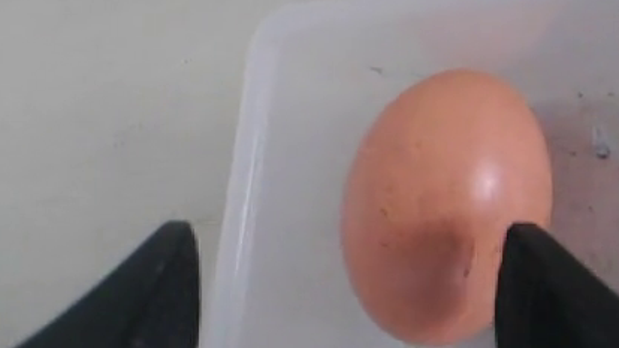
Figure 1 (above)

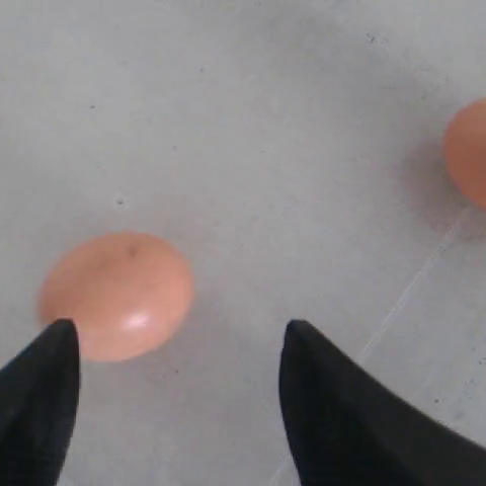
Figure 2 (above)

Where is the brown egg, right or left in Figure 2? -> right
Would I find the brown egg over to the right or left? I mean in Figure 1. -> right
